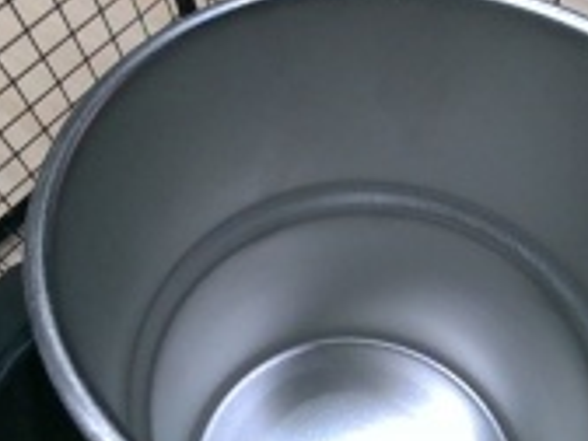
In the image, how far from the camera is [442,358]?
0.129 meters

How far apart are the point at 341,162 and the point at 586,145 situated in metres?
0.033

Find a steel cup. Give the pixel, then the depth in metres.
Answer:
(411,320), 0.129 metres

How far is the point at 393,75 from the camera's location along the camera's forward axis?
0.320 feet

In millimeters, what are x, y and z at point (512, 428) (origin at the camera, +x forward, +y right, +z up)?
(118, 34, -33)

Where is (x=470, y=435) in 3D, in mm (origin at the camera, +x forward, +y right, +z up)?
(121, 28, -35)

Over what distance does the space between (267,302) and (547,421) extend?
0.046m

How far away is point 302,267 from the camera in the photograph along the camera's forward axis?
0.120m

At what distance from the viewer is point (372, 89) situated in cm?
9.9

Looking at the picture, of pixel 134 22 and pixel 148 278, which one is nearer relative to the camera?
pixel 148 278

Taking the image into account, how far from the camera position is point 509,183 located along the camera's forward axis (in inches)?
4.06

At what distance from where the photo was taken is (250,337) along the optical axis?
124mm

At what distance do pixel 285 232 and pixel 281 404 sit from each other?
0.031 m

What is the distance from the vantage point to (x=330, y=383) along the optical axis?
0.424 feet

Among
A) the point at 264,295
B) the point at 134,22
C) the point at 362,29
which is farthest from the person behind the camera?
the point at 134,22

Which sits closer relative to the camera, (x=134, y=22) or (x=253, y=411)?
(x=253, y=411)

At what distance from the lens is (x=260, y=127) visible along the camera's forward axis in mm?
98
